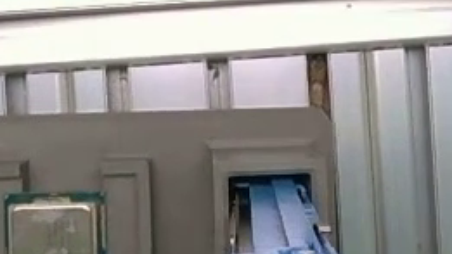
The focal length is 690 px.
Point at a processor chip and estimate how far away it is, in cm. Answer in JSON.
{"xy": [54, 230], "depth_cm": 25.1}
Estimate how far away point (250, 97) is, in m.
0.28
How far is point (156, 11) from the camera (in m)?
0.27
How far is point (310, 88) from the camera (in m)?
0.28
